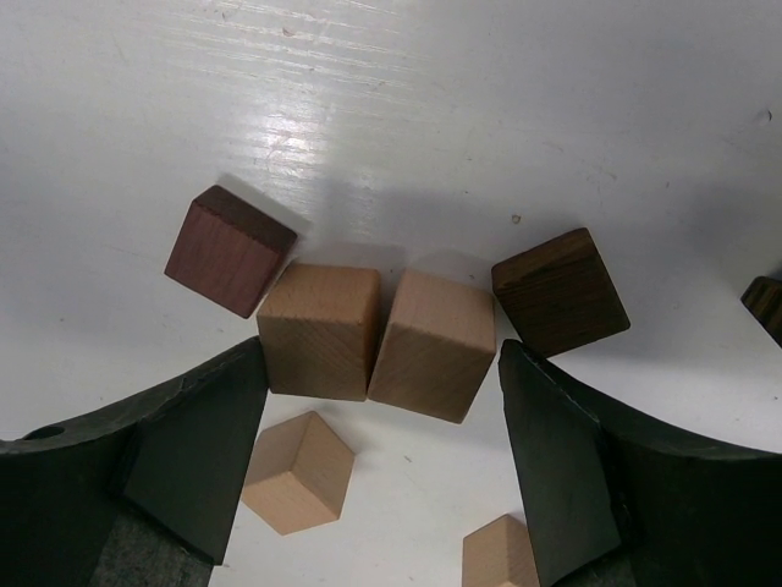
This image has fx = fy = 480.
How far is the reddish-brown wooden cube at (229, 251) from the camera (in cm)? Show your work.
True span ≈ 2.9 cm
Opposite edges: (183, 225), (273, 277)
Span in pixels = √((273 - 183)² + (277 - 225)²) = 104 px
Depth = focal length · true span / span in pixels = 480 · 2.9 / 104 = 13.4 cm
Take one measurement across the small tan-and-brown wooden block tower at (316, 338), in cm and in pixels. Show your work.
True span ≈ 3.9 cm
Opposite edges: (313, 395), (322, 267)
Span in pixels = √((322 - 313)² + (395 - 267)²) = 128 px
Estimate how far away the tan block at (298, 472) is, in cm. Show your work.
True span ≈ 4.8 cm
Opposite edges: (283, 533), (314, 412)
Span in pixels = √((314 - 283)² + (533 - 412)²) = 125 px
Depth = focal length · true span / span in pixels = 480 · 4.8 / 125 = 18.4 cm
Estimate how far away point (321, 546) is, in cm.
24.0
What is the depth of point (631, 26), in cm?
11.0
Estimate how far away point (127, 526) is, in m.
0.076
